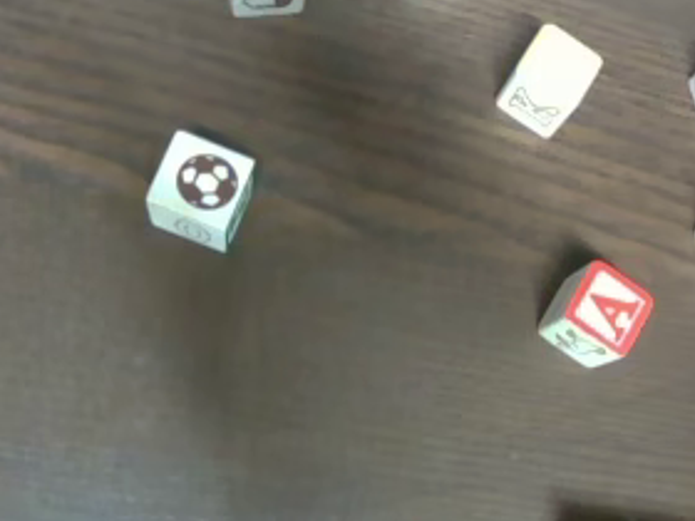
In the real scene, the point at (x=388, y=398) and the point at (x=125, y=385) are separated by 10.0 centimetres, point to point.
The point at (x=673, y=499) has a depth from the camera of 32.2 centimetres.
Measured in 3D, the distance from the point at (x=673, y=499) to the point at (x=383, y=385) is 13.3 centimetres.
